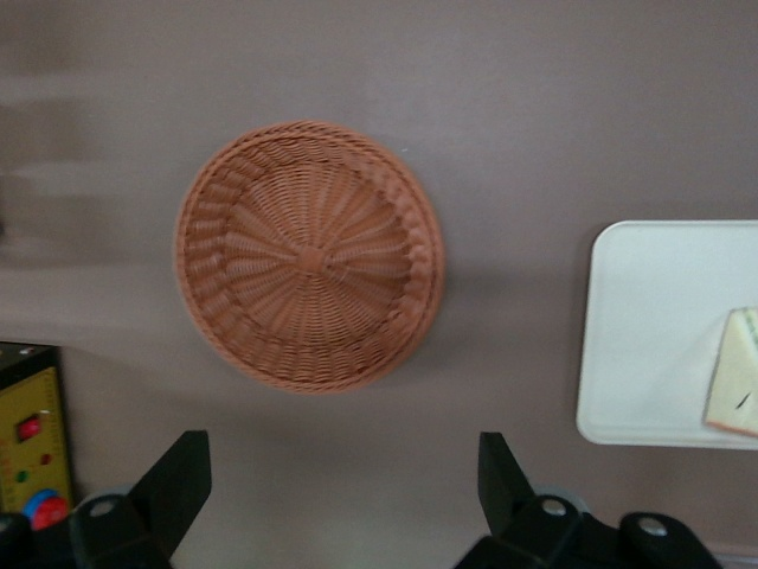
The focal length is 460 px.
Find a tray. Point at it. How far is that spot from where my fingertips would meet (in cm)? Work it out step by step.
Where the fingertips would meet: at (348, 438), depth ≈ 16.3 cm
Tray: at (657, 332), depth ≈ 52.1 cm
Forward = object depth − fingertip depth = 52.1 − 16.3 = 35.8 cm
Right of the fingertips ≈ 32.6 cm
Down from the fingertips ≈ -0.5 cm
Total distance = √(forward² + right² + down²) = √(35.8² + 32.6² + (-0.5)²) = 48.4 cm
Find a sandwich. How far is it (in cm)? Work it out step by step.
Location: (737, 379)
Edge pixels: (730, 313), (730, 430)
Size in the image = 430 − 313 = 117 px
Real size ≈ 13.9 cm
Depth = focal length × real size ÷ size in the image = 460 × 13.9 ÷ 117 = 54.6 cm
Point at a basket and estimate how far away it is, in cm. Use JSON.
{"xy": [310, 255], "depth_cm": 53.2}
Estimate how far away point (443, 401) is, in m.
0.568
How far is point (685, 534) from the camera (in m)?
0.094
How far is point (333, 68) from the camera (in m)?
0.494
